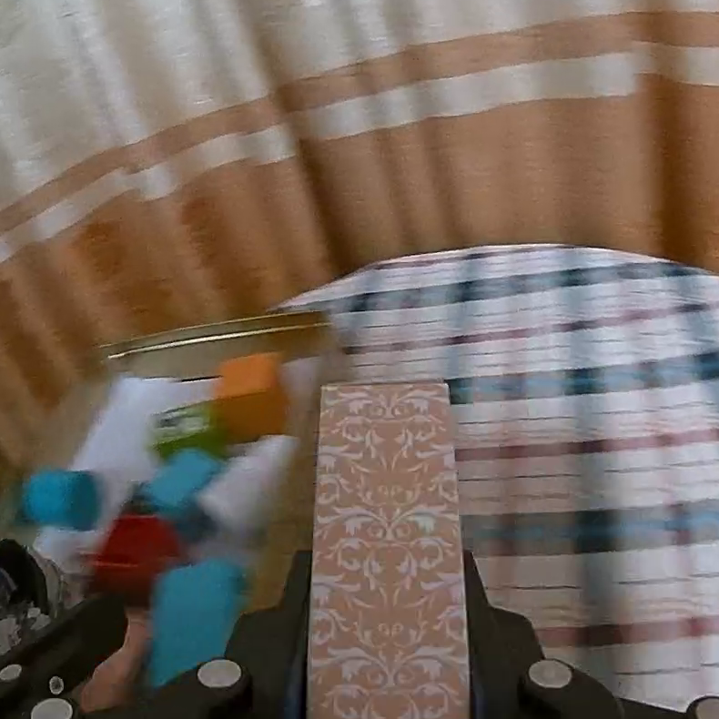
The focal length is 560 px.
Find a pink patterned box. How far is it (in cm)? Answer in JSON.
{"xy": [389, 704], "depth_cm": 7.7}
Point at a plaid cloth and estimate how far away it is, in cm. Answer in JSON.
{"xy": [707, 503], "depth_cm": 23.1}
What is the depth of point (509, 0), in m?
0.343
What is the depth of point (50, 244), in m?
0.585
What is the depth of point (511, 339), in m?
0.366
